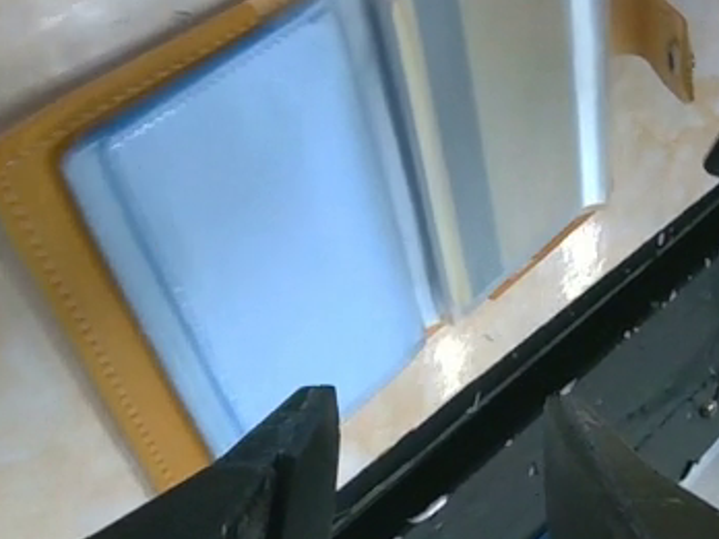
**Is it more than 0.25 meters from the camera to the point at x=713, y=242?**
yes

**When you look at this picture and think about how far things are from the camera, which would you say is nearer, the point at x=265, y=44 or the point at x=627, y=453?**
point at x=627, y=453

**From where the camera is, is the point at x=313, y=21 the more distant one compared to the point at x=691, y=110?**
no

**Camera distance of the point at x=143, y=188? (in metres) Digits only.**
0.158

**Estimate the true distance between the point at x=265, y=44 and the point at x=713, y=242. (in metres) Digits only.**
0.252

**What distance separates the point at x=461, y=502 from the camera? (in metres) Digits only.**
0.287

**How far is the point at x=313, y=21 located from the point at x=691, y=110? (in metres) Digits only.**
0.177

